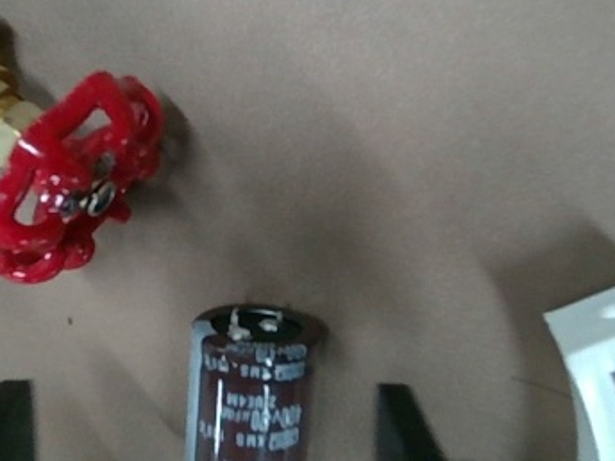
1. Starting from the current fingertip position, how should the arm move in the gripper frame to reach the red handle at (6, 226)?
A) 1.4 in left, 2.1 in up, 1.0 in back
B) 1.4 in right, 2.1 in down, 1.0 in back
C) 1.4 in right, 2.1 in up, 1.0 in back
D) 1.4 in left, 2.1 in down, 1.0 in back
A)
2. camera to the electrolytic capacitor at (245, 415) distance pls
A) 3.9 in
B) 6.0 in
B)
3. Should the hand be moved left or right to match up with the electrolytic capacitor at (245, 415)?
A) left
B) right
B)
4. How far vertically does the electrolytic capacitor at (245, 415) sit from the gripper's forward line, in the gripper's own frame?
0.3 in up
